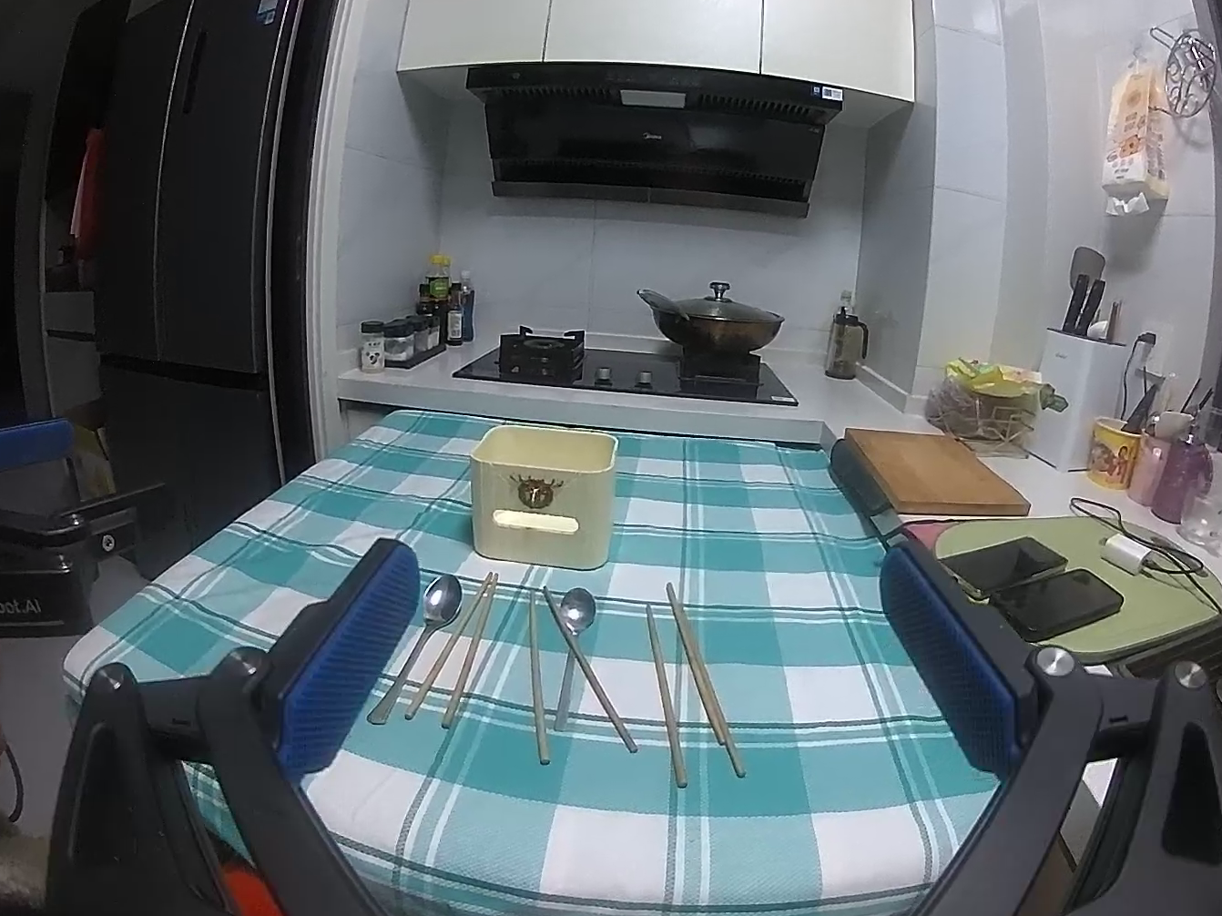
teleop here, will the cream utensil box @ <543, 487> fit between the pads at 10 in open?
yes

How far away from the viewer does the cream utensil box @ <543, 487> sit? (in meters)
0.587 m

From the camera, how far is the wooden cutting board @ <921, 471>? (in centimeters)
75.7 cm

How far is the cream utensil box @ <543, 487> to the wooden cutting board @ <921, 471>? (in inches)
21.6 in

